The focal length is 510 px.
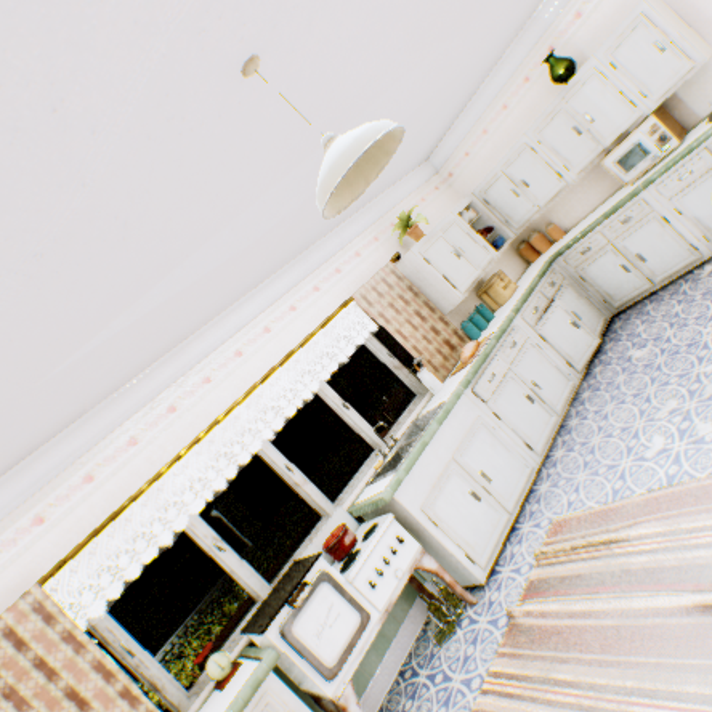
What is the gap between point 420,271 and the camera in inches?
234

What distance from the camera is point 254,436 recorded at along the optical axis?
184 inches

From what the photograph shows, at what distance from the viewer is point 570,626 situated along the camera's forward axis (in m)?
3.04

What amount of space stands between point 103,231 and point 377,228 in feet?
14.7

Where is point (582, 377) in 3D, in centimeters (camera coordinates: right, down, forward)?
(256, 24, 579)

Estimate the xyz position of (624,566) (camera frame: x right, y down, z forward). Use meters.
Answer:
(1.59, 1.24, 3.06)

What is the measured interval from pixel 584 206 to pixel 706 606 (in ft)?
17.3

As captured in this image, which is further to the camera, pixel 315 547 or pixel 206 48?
pixel 315 547

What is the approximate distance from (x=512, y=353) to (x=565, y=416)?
0.87m

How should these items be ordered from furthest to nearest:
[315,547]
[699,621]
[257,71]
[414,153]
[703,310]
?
[414,153] → [703,310] → [315,547] → [699,621] → [257,71]

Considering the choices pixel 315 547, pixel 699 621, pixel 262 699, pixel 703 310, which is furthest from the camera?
pixel 703 310

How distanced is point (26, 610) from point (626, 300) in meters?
6.49

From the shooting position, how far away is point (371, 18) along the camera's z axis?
8.63 feet

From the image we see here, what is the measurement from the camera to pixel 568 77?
5.46 meters

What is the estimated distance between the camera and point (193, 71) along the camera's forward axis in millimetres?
1870

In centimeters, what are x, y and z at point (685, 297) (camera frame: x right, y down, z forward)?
(339, -61, 523)

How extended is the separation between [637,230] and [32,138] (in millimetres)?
5822

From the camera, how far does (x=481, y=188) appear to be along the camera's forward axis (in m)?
6.69

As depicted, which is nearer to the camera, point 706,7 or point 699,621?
point 699,621

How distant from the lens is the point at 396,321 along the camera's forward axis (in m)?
5.71

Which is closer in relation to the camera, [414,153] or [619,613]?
[619,613]

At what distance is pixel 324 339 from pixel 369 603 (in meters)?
2.56

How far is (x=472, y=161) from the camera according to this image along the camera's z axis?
22.9 feet
